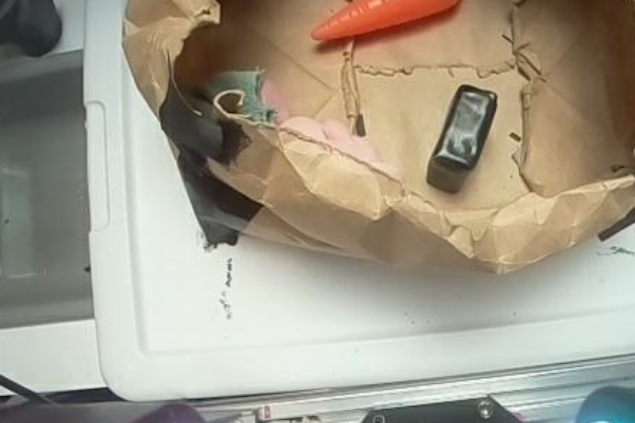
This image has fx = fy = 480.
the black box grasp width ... 2.3 centimetres
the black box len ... 5.7 centimetres
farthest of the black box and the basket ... the black box
